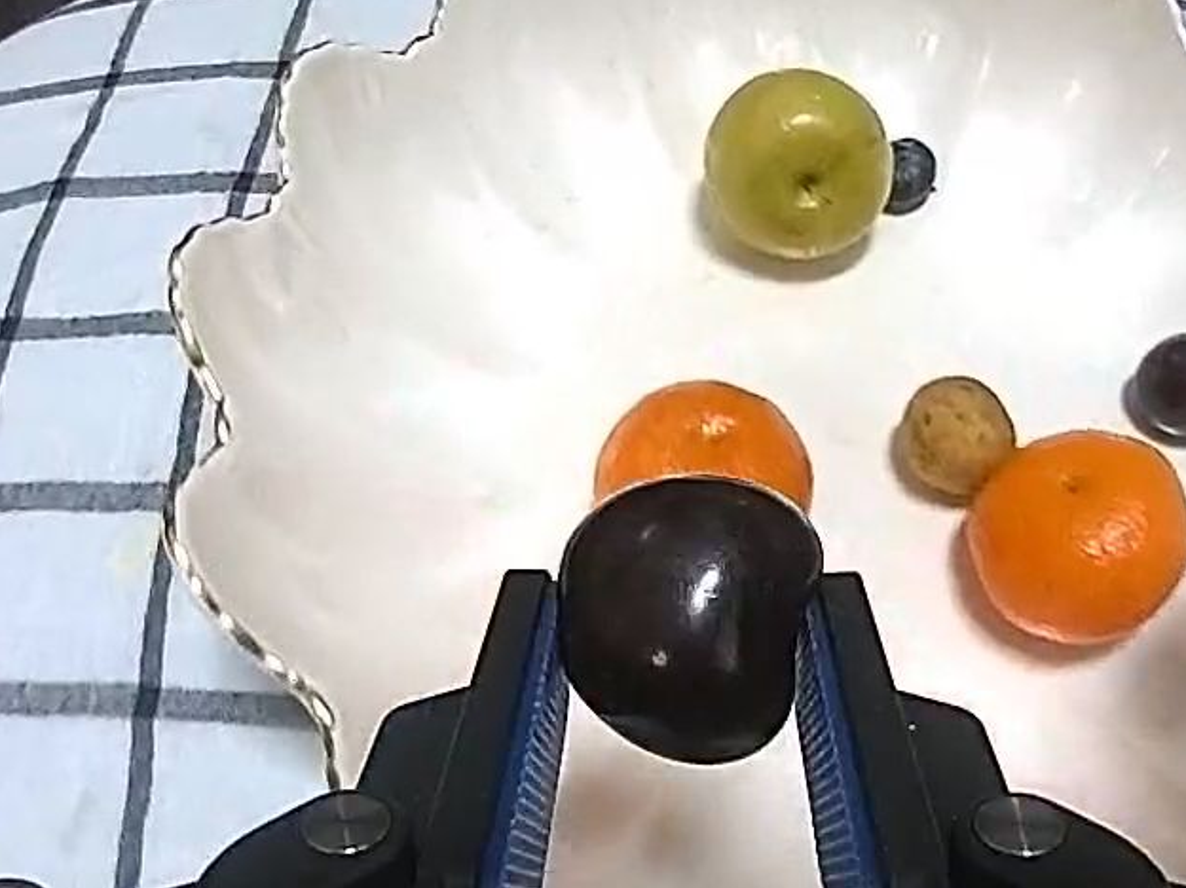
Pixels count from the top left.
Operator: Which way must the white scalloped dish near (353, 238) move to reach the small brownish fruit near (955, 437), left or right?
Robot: right
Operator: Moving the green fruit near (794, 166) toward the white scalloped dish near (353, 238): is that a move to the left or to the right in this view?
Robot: left
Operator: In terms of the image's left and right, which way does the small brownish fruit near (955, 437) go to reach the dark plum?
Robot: left
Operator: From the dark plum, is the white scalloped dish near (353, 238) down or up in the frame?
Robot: up
